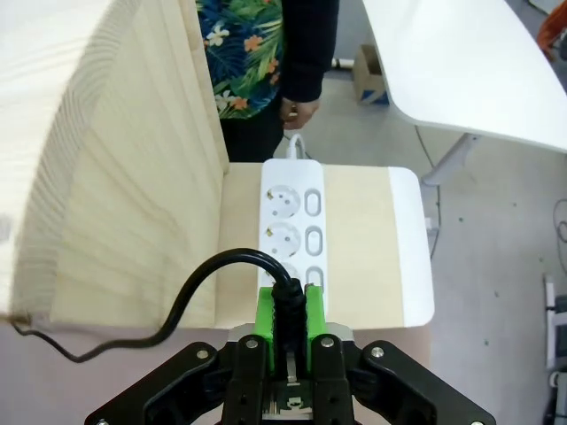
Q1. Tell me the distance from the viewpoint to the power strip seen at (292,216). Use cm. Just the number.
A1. 33.3

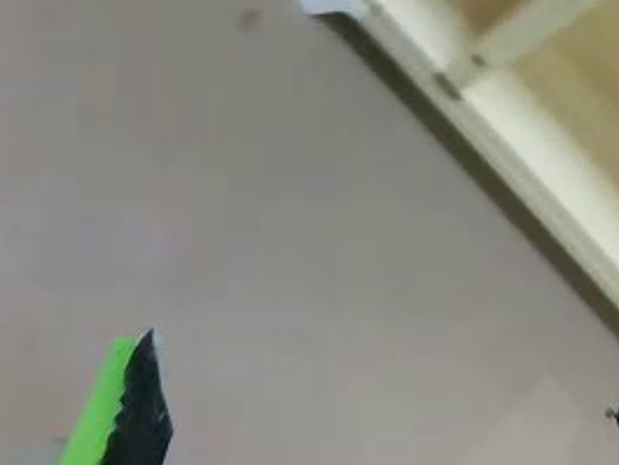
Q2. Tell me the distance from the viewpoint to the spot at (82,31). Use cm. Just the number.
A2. 50.8

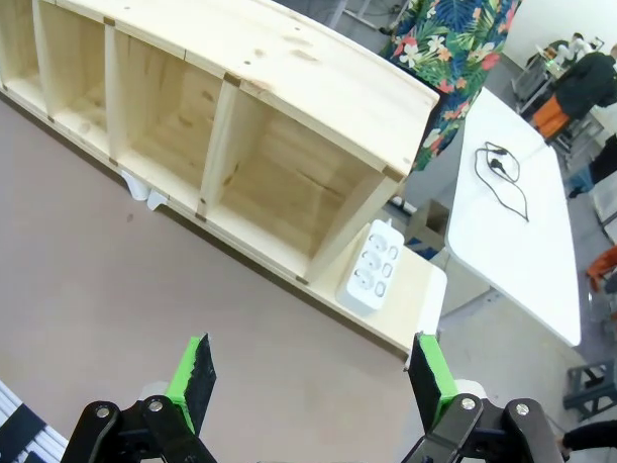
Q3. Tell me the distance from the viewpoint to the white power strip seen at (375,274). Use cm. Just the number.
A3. 59.7

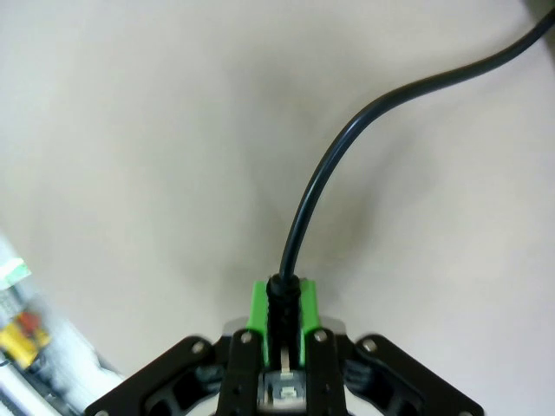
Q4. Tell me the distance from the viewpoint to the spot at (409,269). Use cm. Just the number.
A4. 16.9

